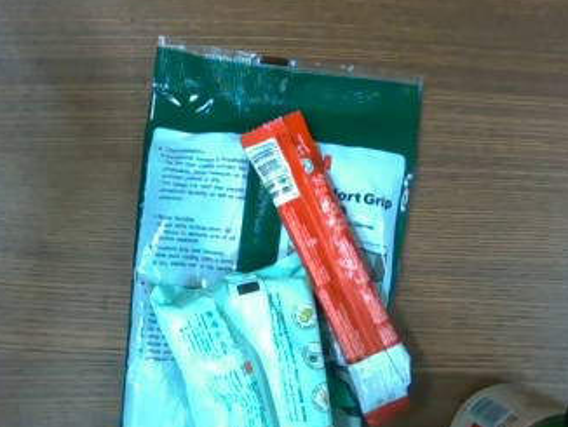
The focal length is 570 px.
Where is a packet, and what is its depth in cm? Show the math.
Position in the image: (241, 333)
Endpoints: (190, 407), (325, 379)
Size in pixels = sqrt((325 - 190)^2 + (407 - 379)^2) = 138 px
True size: about 6.2 cm
Distance = focal length * true size / size in pixels = 570 * 6.2 / 138 = 25.6 cm
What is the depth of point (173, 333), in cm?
25.0
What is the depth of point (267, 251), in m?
0.28
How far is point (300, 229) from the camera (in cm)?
27.1
